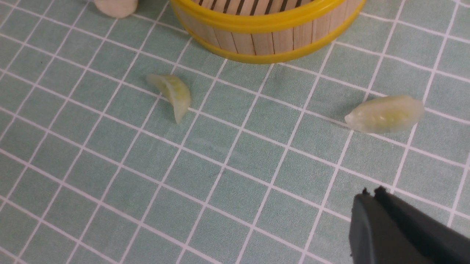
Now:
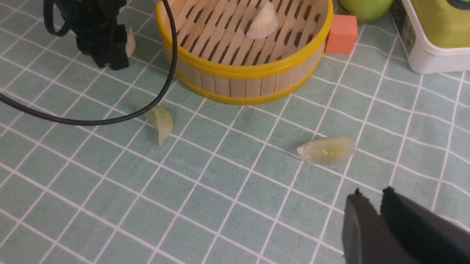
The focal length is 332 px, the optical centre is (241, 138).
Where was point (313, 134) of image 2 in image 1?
[365, 93]
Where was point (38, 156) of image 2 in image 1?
[50, 146]
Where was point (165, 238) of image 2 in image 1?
[194, 233]
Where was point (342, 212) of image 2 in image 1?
[406, 194]
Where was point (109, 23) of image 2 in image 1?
moved
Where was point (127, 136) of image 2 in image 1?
[141, 115]
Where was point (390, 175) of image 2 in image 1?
[469, 141]
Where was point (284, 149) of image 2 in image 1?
[328, 116]
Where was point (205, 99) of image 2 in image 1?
[225, 60]
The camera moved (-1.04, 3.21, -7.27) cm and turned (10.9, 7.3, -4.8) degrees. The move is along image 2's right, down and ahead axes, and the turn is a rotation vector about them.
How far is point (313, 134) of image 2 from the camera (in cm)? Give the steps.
Match in image 1: (365, 93)
Lens distortion: small
Corrected for the turn = (365, 93) rotated by (-10.9, -7.3, 4.8) degrees = (319, 165)
Disparity in y = 165 - 134 = 31 px
Pixels from centre = 165 - 138 = 27 px
Depth = (focal length · move down - pixels from centre · move ahead) / disparity = (332 · 3.21 - 27 · (-7.27)) / 31 = (1065.72 - (-196.29)) / 31 = 1262.01 / 31 = 40.7 cm
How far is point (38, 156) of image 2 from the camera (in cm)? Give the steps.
Match in image 1: (50, 146)
Lens distortion: small
Corrected for the turn = (50, 146) rotated by (-10.9, -7.3, 4.8) degrees = (-19, 194)
Disparity in x = -19 - 38 = -57 px
Pixels from centre = -19 - 241 = -260 px
Depth = (focal length · move right - pixels from centre · move ahead) / disparity = (332 · (-1.04) - (-260) · (-7.27)) / (-57) = (-345.28 - 1890.2) / (-57) = -2235.48 / (-57) = 39.2 cm
